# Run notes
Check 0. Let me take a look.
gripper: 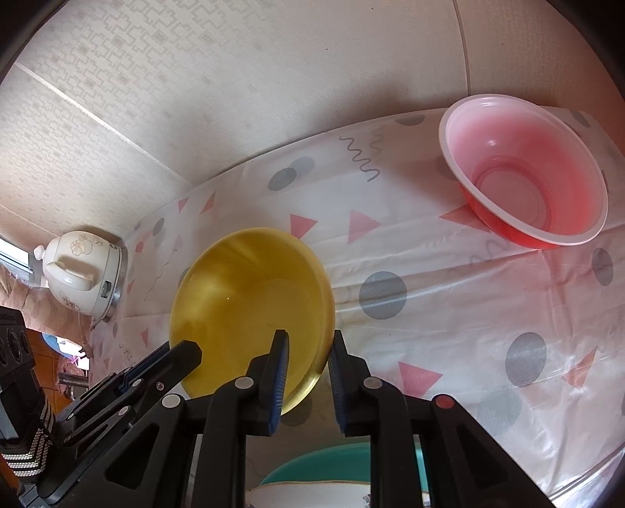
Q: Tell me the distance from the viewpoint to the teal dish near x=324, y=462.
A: Roughly 11.5 cm.
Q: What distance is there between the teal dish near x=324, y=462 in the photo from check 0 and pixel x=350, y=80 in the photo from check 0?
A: I'd say 32.0 cm.
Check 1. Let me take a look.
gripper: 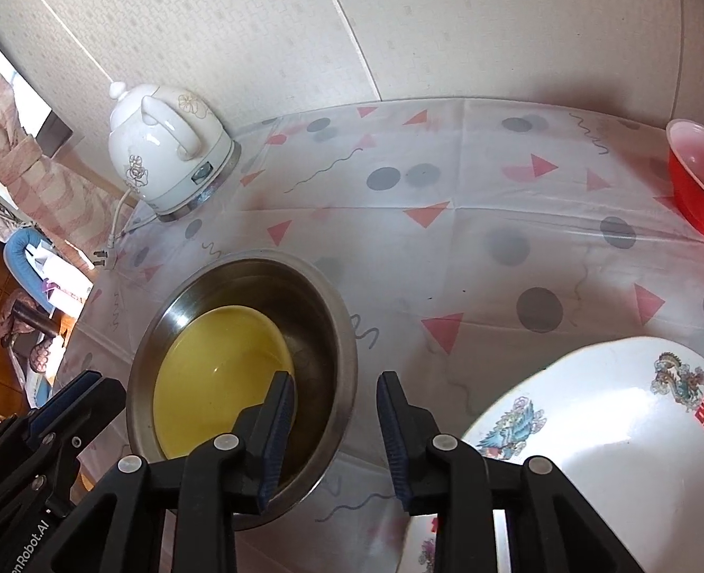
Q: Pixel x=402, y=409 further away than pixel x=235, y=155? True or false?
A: false
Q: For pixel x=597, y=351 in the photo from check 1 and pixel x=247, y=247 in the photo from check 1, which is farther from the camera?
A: Pixel x=247, y=247 in the photo from check 1, I'd say.
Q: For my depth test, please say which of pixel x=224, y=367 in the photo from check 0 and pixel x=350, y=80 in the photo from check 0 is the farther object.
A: Pixel x=350, y=80 in the photo from check 0 is further.
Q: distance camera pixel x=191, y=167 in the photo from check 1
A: Somewhere near 33.9 cm.
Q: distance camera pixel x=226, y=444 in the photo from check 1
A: It's roughly 7.3 cm from the lens.
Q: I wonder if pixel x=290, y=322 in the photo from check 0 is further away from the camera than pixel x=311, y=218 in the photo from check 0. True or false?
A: false
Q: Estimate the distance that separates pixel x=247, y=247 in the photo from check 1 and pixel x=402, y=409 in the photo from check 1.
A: Just about 24.3 cm.
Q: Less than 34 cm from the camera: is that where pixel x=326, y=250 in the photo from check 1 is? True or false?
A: true
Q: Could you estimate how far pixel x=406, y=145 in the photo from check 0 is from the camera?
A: The depth is 17.1 cm.
